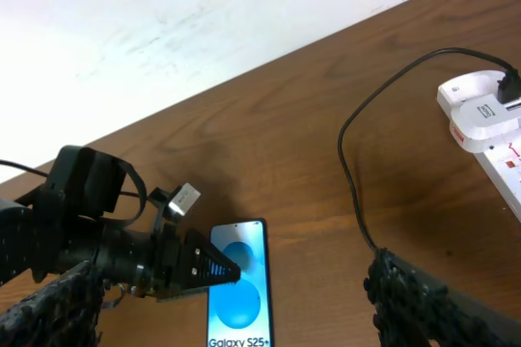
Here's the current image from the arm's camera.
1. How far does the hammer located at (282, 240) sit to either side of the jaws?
This photo doesn't show any hammer.
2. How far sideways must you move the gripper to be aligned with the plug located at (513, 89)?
26.2 cm right
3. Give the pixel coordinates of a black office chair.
I can't spot any black office chair.
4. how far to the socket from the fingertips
34.6 cm
